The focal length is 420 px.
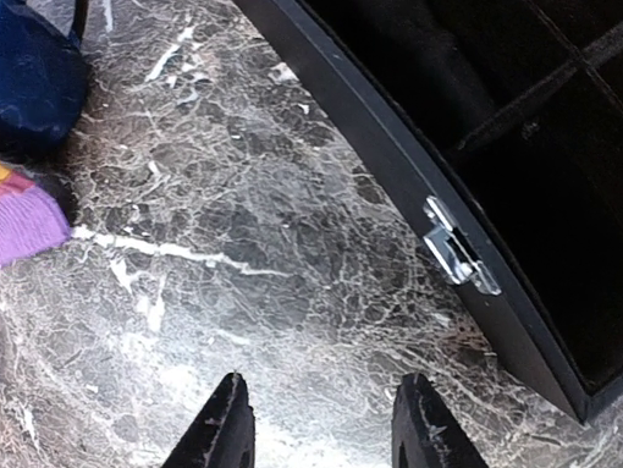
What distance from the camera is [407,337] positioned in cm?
17.4

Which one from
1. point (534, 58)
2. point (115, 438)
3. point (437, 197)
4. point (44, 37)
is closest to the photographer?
point (437, 197)

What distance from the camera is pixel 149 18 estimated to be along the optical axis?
214 millimetres

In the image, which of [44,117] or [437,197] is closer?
[437,197]

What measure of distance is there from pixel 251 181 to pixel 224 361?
84mm

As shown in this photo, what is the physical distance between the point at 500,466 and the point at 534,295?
0.114 metres

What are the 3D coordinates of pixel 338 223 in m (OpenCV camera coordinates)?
(0.012, -0.005, 0.184)

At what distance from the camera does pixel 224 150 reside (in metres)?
0.196

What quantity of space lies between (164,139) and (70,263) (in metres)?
0.086

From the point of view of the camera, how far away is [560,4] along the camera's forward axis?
0.568 feet

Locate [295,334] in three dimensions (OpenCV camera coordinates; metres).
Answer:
(-0.007, 0.044, 0.181)

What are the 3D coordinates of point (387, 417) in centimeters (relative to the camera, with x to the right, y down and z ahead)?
(3.4, 8.1, 17.1)

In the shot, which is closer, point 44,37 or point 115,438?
point 44,37

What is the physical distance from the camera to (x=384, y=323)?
17.6 centimetres

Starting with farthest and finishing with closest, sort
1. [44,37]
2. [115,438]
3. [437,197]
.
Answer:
[115,438] → [44,37] → [437,197]

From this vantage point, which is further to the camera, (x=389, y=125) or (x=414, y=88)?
(x=414, y=88)

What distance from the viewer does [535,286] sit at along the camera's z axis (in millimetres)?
162

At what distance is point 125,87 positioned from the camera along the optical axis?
0.690 ft

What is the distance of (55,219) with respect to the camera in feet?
0.624

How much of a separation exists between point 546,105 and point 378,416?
0.518 feet

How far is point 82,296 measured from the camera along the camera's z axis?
201 millimetres

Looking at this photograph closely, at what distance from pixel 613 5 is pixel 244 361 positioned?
0.825ft

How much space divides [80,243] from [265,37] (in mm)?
146
